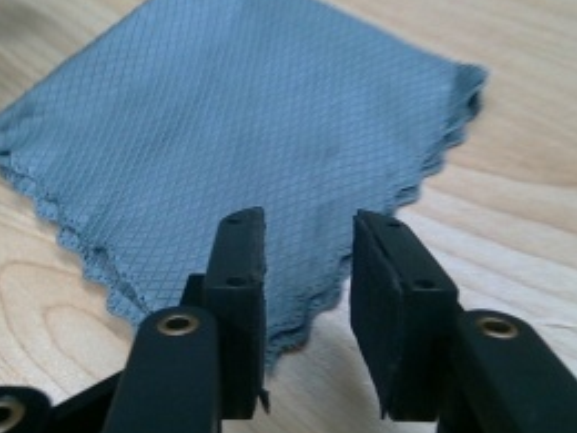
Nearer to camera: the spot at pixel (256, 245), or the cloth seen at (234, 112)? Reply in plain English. The spot at pixel (256, 245) is closer to the camera.
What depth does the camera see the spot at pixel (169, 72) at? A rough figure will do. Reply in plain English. 0.17 metres or so.
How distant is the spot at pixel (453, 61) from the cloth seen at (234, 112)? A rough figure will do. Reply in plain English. Close to 0.08 metres.
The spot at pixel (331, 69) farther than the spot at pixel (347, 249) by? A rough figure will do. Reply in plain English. 0.04 metres more distance.
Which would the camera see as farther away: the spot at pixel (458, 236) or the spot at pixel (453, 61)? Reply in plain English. I'd go with the spot at pixel (453, 61).
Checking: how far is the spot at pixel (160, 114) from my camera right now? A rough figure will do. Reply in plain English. The depth is 0.16 metres.
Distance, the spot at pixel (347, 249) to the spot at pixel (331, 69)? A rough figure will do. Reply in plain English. They're about 0.07 metres apart.
